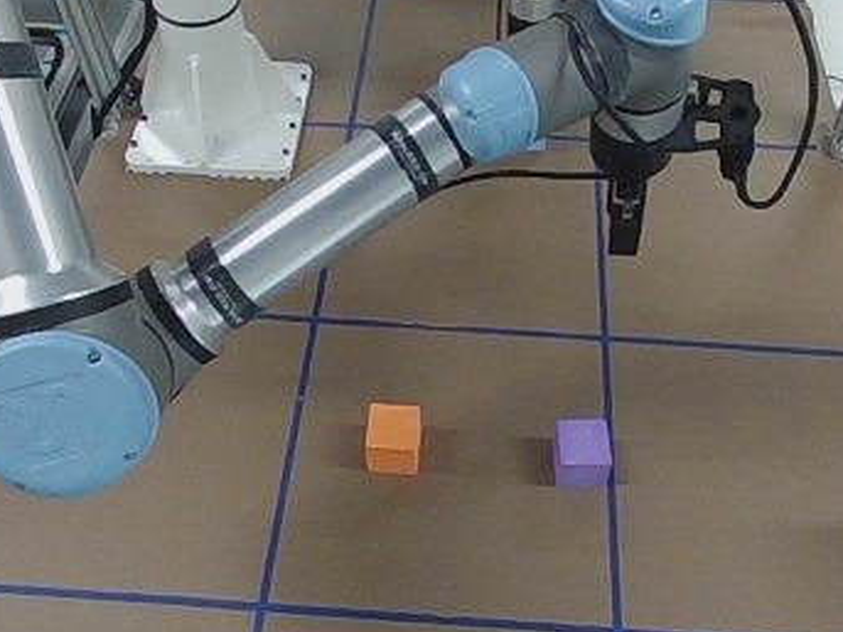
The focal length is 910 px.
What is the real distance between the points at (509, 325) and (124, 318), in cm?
70.2
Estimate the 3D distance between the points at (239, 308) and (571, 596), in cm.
52.4
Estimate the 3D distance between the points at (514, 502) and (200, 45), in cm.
78.5
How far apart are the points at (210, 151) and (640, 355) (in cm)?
72.1
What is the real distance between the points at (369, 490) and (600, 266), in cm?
47.7
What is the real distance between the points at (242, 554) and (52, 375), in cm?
53.3
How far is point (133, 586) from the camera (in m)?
1.032
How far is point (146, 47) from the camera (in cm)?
138.0
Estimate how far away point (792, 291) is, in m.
1.279
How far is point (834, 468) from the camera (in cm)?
111.8
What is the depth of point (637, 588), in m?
1.033
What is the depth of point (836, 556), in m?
1.055
